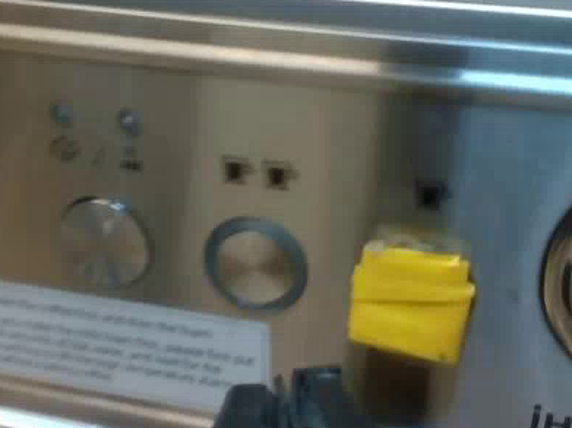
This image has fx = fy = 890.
<question>Could you estimate how far the spot at column 405, row 409 is from the camera?
A. 0.175 meters
B. 0.369 meters
C. 0.083 meters</question>
<answer>A. 0.175 meters</answer>
<question>Could you estimate how far the spot at column 160, row 250 is from the camera?
A. 0.172 meters
B. 0.119 meters</question>
<answer>A. 0.172 meters</answer>
<question>Could you estimate how far the spot at column 147, row 89 is from the camera?
A. 0.315 meters
B. 0.157 meters
C. 0.078 meters</question>
<answer>B. 0.157 meters</answer>
<question>Could you estimate how far the spot at column 40, row 346 is from the camera?
A. 0.406 meters
B. 0.191 meters</question>
<answer>B. 0.191 meters</answer>
<question>Could you estimate how far the spot at column 503, row 65 is from the camera?
A. 0.142 meters
B. 0.217 meters</question>
<answer>A. 0.142 meters</answer>
<question>Could you estimate how far the spot at column 559, row 91 is from the camera?
A. 0.094 meters
B. 0.141 meters
C. 0.211 meters</question>
<answer>B. 0.141 meters</answer>
